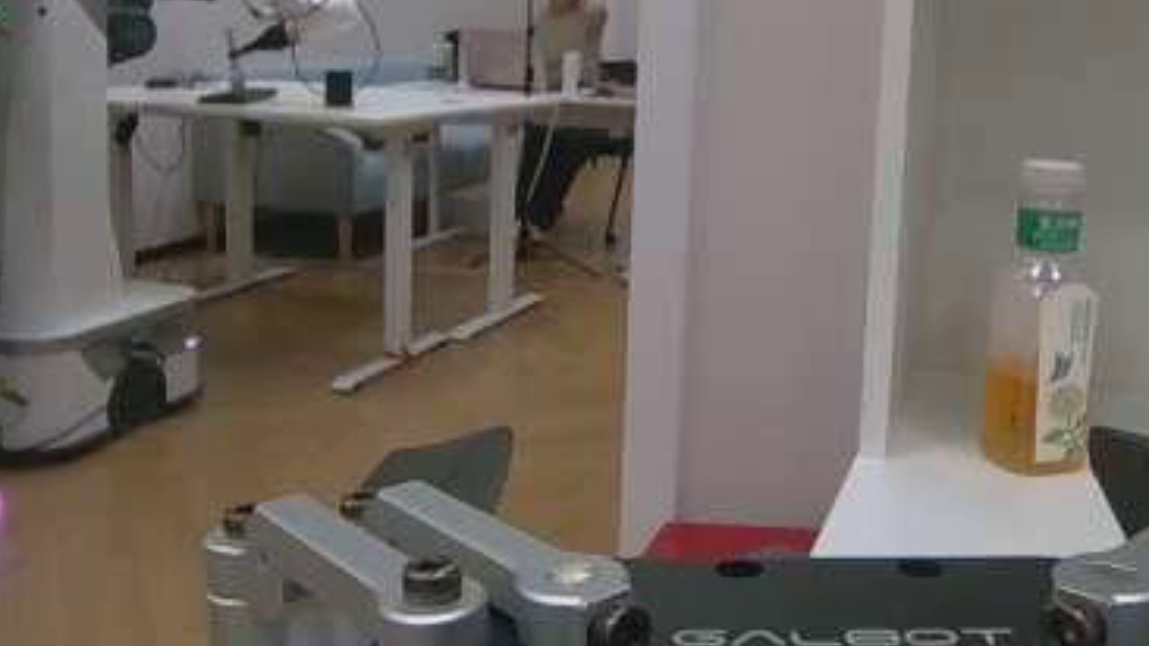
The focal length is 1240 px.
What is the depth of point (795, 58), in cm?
106.8
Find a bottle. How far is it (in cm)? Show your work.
Position in the image: (1043, 308)
Opposite edges: (1031, 473), (1052, 160)
Apparent span = √((1052 − 1031)² + (473 − 160)²) = 314 px
True span ≈ 20.4 cm
Depth = focal length × true span ÷ apparent span = 1240 × 20.4 ÷ 314 = 80.6 cm
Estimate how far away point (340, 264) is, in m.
4.855
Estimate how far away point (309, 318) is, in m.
4.033
